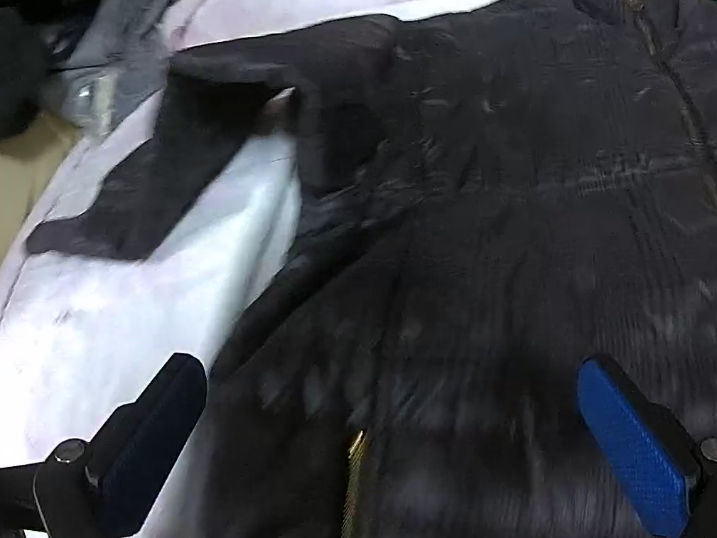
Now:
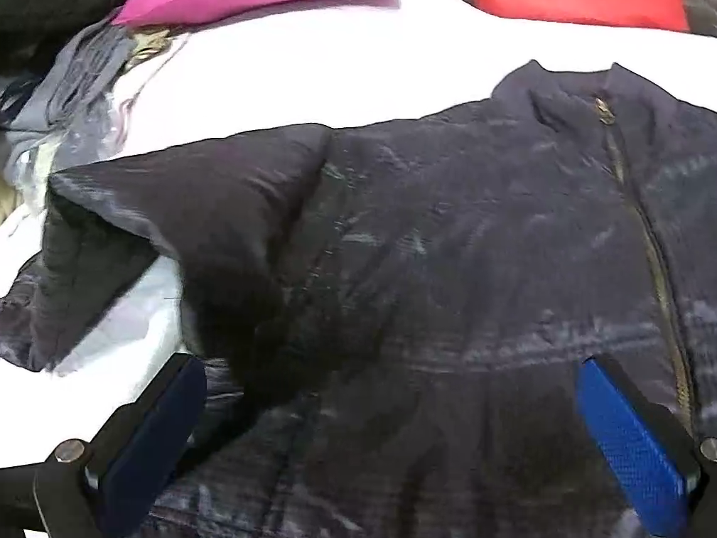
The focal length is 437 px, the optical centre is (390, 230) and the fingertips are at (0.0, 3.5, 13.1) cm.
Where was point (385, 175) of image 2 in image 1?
[448, 55]
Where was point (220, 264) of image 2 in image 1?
[320, 125]
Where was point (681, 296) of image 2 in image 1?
[710, 140]
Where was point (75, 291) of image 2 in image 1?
[176, 172]
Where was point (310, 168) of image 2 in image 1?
[383, 51]
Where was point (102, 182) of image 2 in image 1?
[216, 54]
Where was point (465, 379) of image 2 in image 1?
[540, 203]
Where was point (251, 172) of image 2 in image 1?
[337, 51]
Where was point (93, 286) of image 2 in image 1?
[187, 171]
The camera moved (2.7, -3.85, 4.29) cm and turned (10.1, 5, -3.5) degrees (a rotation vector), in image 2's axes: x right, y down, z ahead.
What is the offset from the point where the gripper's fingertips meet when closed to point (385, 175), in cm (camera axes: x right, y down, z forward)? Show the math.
Same point in image 1: (448, 55)
Lens distortion: too large to triangulate
Depth: about 29.7 cm
Right of the camera = (x - centre x) * depth / focal length = (385 - 390) * 29.7 / 437 = -0.3 cm
Down from the camera = (y - centre y) * depth / focal length = (175 - 230) * 29.7 / 437 = -3.7 cm
From the fingertips = (right, down, depth) - fingertips = (-0.3, -3.7, 29.7) - (0.0, 3.5, 13.1) = (-0.3, -7.2, 16.6) cm
Between the fingers? no
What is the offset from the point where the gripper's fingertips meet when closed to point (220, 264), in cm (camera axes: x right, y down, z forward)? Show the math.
Same point in image 1: (320, 125)
Lens distortion: too large to triangulate
Depth: about 15.8 cm
Right of the camera: about -6.5 cm
Down from the camera: about 1.3 cm
From the fingertips = (right, down, depth) - fingertips = (-6.5, 1.3, 15.8) - (0.0, 3.5, 13.1) = (-6.5, -2.2, 2.7) cm
Between the fingers? no
